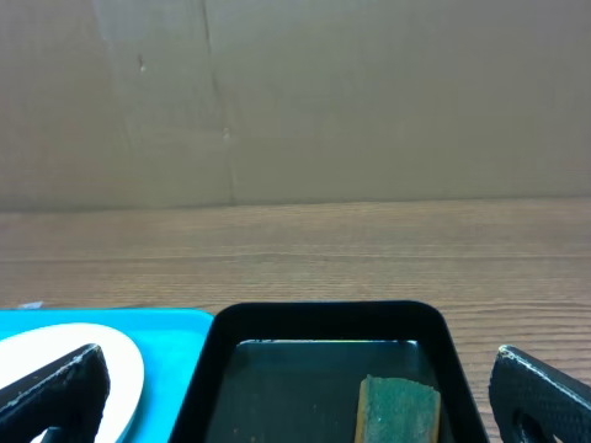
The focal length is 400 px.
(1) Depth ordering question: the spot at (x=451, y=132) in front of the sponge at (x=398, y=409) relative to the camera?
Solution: no
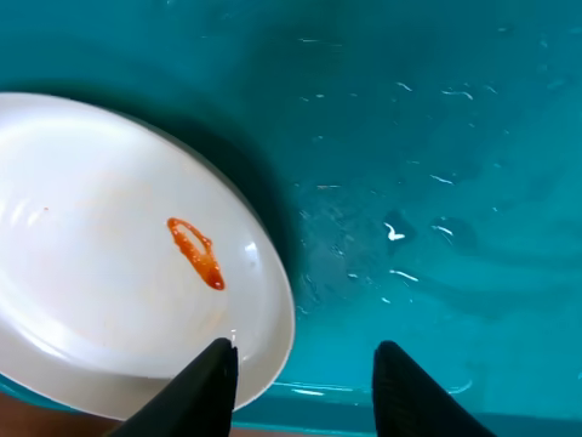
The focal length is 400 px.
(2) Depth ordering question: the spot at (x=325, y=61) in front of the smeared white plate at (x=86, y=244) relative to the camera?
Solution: yes
